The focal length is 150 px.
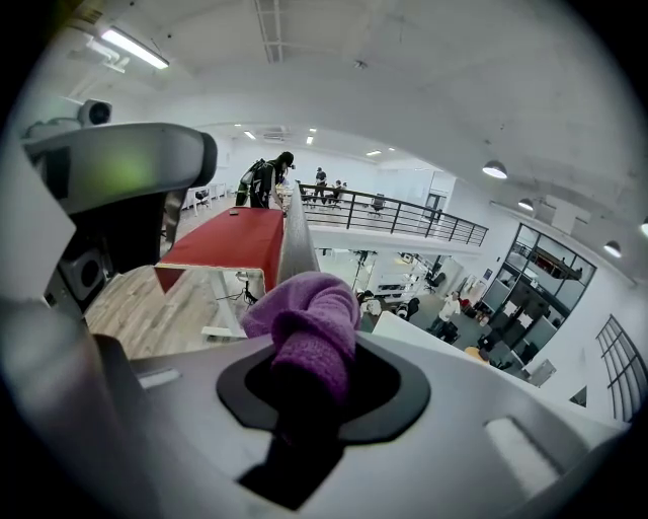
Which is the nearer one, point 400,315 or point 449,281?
point 400,315

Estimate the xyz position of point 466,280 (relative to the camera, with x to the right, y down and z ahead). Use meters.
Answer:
(6.135, 1.168, 5.370)

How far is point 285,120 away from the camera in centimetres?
217.6

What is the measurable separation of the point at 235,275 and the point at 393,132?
12.587 ft

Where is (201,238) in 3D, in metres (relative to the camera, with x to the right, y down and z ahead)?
(-0.775, -0.094, 0.766)

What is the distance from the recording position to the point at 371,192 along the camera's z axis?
764.0 centimetres

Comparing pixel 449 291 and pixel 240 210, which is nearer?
pixel 240 210

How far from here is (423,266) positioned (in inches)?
321.07

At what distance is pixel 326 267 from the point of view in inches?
269.34

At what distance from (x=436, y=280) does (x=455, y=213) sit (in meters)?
3.88

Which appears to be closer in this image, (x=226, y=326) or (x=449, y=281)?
(x=226, y=326)

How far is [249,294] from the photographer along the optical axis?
0.69 metres

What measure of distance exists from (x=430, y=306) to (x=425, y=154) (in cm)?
549.8

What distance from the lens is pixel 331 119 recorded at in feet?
7.49

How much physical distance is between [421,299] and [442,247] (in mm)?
2711

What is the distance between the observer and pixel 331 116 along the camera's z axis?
7.362 ft

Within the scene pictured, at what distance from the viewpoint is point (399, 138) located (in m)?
2.61

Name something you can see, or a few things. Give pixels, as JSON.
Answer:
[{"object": "cloth", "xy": [307, 316]}, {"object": "rail", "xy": [297, 238]}]
